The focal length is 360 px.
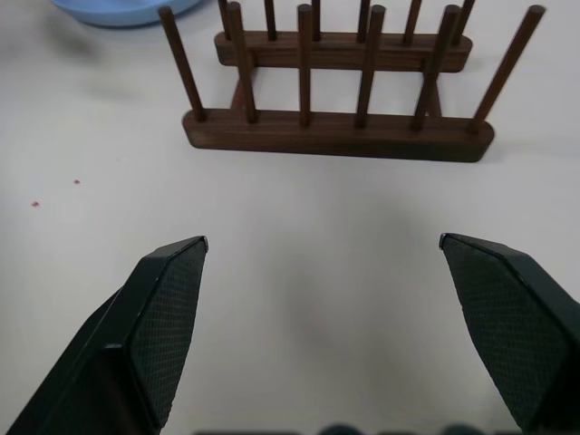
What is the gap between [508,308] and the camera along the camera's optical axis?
73 mm

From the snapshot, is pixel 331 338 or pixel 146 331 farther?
pixel 331 338

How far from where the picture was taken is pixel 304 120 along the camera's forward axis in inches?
9.22

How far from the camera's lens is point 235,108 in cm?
26.7

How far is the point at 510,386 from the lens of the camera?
73 millimetres

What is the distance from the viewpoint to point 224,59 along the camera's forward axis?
30.2cm

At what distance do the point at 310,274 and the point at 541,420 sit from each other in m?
0.137

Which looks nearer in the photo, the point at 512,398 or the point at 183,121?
the point at 512,398

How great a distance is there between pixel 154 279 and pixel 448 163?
0.220m

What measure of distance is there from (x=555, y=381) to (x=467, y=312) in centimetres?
3.1

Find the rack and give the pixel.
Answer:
[336,91]

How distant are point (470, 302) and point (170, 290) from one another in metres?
0.072

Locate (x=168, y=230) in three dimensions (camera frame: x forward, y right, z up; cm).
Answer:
(22.3, -7.3, -0.8)

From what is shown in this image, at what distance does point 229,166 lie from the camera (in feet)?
0.820

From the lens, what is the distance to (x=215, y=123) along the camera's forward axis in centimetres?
24.3

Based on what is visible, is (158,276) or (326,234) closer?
(158,276)

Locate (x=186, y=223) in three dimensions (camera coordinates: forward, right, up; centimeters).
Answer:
(22.5, -6.3, -0.3)

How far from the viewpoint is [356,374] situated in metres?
0.165
